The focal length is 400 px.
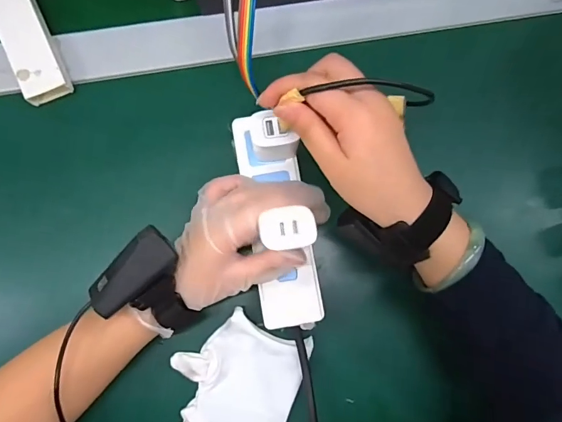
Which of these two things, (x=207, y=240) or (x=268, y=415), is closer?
(x=207, y=240)

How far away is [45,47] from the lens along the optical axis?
0.384 m

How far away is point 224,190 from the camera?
0.349 meters

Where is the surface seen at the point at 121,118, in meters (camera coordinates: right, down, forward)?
(-0.167, -0.097, 0.431)

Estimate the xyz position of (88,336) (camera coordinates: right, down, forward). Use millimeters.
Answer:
(-152, 100, 316)

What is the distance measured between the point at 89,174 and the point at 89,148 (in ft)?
0.089

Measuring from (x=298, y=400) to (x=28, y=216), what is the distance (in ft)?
1.071

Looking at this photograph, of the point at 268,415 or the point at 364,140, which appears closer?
the point at 364,140

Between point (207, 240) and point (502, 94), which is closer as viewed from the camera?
point (207, 240)

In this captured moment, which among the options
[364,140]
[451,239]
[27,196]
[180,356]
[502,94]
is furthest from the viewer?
[502,94]

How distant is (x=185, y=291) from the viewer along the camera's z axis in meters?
0.317

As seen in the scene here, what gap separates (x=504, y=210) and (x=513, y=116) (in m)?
0.111

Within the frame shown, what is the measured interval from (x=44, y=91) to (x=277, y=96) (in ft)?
0.793

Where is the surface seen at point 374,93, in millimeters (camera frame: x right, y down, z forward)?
(64, -78, 274)

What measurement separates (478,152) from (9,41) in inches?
20.16

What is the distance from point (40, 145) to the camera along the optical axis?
40.4 centimetres

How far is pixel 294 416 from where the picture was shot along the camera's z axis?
13.99 inches

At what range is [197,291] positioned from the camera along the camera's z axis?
0.318 metres

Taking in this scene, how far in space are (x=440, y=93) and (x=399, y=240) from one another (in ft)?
1.072

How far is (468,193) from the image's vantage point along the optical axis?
0.496 m

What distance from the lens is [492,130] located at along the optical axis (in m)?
0.483

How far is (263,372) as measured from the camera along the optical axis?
362mm

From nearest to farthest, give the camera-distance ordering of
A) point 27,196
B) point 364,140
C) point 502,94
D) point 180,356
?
point 364,140, point 180,356, point 27,196, point 502,94
